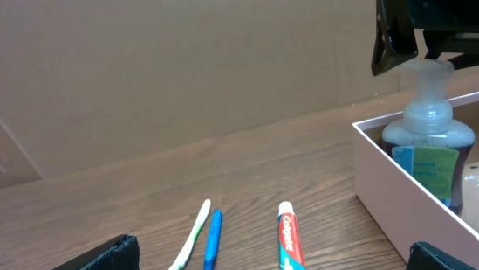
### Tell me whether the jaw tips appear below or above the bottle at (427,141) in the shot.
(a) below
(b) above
a

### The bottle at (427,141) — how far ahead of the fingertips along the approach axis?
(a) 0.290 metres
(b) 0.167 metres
b

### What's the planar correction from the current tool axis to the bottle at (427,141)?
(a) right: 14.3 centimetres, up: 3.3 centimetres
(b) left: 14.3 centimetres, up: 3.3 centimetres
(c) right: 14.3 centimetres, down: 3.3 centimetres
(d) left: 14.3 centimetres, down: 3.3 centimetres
c

